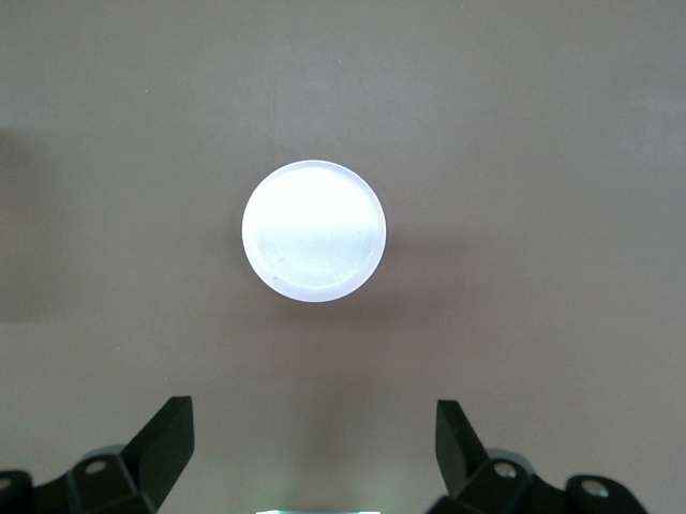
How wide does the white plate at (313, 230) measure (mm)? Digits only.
187

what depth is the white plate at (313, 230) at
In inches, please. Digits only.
21.5

